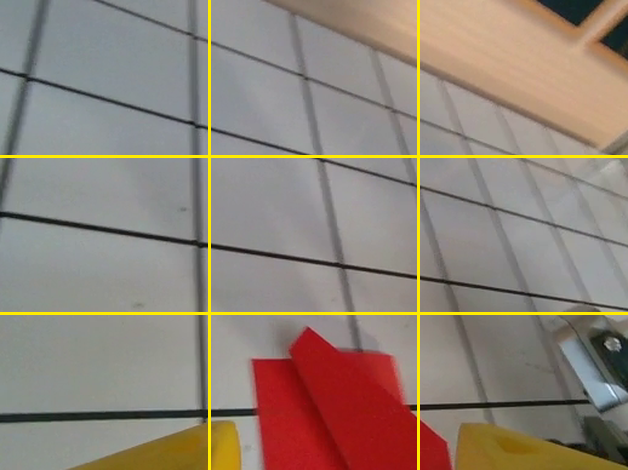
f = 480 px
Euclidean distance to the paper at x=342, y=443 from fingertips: 16.7cm
